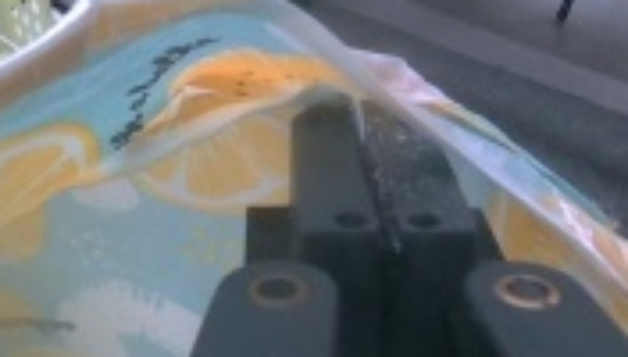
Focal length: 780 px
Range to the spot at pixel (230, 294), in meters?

0.071m

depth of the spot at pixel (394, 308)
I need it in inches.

3.2in

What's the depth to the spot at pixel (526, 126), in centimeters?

153.7cm

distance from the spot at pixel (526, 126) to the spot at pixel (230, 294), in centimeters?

153.0cm

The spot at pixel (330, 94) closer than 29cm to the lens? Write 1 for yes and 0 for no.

1

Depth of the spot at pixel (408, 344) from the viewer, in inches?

3.2in

